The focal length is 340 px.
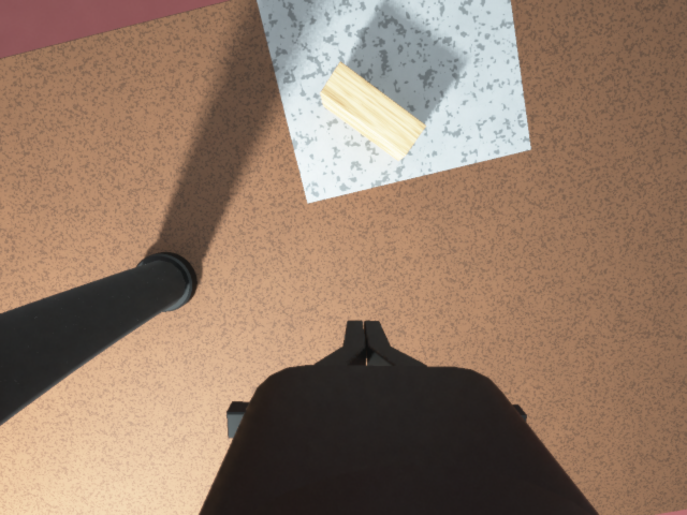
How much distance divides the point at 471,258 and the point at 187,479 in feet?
1.98

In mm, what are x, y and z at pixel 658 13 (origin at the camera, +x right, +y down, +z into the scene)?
(421, -327, 452)

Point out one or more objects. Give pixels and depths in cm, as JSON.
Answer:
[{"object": "block", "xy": [370, 112], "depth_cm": 41.7}]

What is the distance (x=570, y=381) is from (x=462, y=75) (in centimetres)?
50.0

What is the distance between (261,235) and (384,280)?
200 mm

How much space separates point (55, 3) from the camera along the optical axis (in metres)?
1.23

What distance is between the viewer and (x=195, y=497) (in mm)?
590

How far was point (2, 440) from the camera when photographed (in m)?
0.57

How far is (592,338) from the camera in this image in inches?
20.93

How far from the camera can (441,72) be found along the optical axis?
0.47 m

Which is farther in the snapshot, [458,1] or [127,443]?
[127,443]

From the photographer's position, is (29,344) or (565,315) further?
(565,315)

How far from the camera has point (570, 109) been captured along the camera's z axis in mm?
474

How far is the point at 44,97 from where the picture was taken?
1.572 ft

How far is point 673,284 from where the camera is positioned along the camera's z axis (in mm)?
515

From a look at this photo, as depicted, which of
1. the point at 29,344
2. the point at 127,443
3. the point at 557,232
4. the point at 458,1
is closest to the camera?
the point at 29,344

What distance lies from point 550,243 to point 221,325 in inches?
20.45

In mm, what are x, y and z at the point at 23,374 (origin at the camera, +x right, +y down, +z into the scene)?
(-215, 79, 227)
